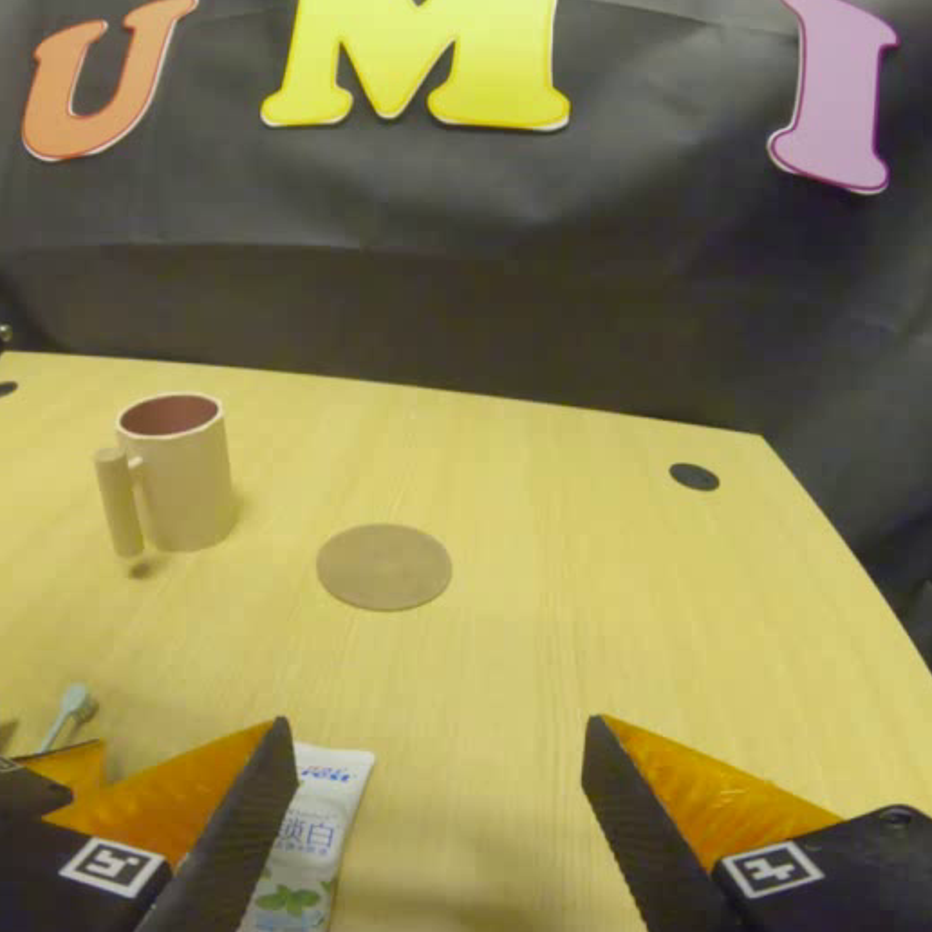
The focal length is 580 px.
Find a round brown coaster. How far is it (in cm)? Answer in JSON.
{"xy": [385, 568], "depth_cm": 37.6}
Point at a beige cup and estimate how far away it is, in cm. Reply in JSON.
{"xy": [168, 459], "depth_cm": 33.0}
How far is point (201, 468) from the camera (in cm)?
34.8
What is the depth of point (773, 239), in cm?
49.0
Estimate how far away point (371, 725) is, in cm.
26.8
